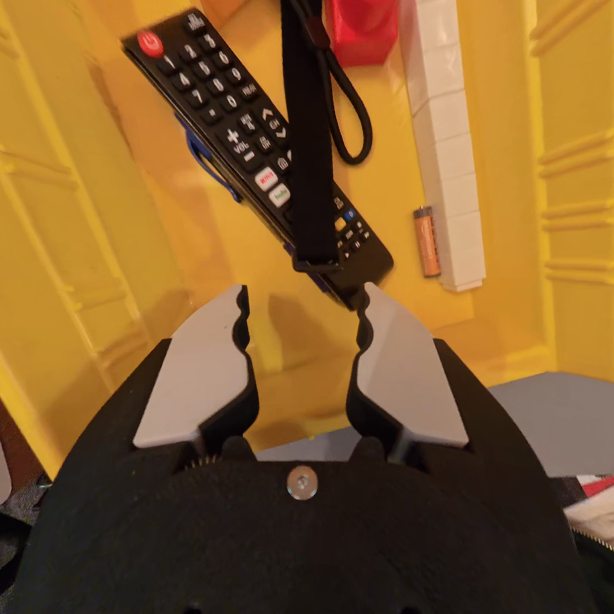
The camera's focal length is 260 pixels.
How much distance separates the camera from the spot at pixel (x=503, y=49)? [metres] 0.113 metres
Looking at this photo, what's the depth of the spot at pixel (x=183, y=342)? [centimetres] 9.0 centimetres
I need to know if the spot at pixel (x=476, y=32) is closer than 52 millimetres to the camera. No
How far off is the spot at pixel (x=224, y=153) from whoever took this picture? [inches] 4.9 inches
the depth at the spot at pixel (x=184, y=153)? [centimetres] 14.8 centimetres
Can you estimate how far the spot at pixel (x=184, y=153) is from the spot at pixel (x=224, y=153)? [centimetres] 4.3 centimetres
